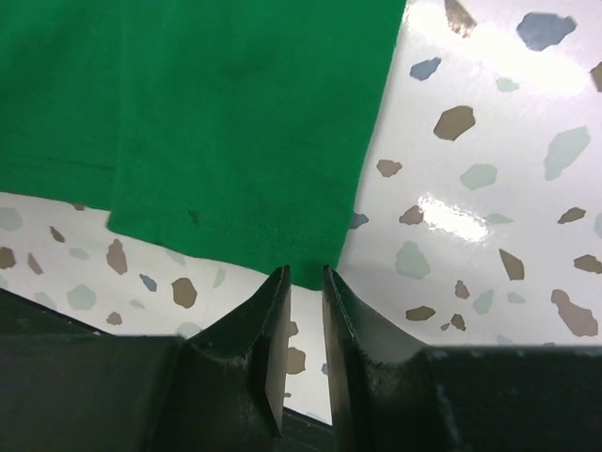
Say the depth of pixel (224, 54). Answer: about 0.146m
Checking: how far is pixel (309, 337) from my camera right now? Answer: about 0.197m
At what distance from the camera does pixel (530, 175) appear? Answer: about 0.149m
At what distance from the camera does pixel (297, 48) appear? Answer: about 0.142m
Give me the depth of pixel (337, 171). Answer: about 0.158m
